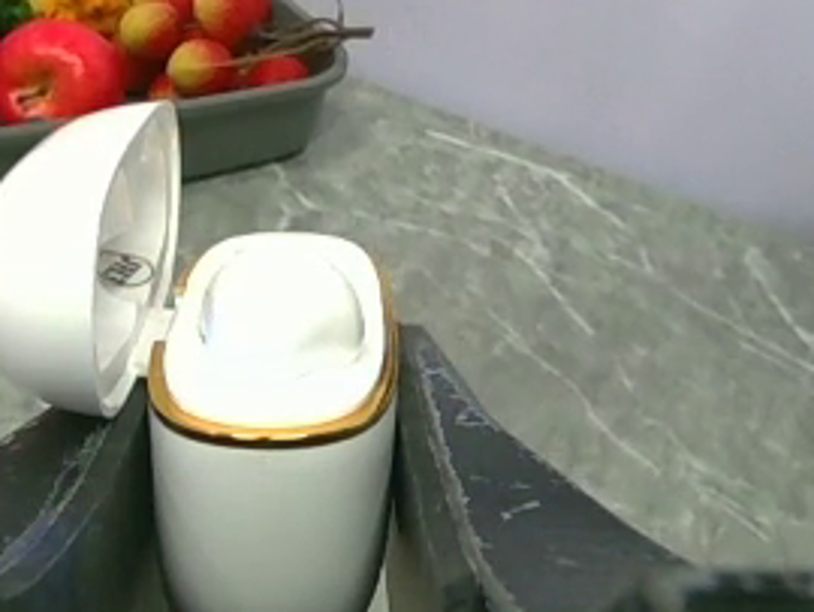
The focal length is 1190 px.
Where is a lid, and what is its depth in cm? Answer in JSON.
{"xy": [73, 251], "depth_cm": 10.7}
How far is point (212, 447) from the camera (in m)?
0.097
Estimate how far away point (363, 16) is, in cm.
89.4
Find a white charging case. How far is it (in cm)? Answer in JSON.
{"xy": [266, 357], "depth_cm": 10.3}
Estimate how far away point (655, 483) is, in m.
0.532
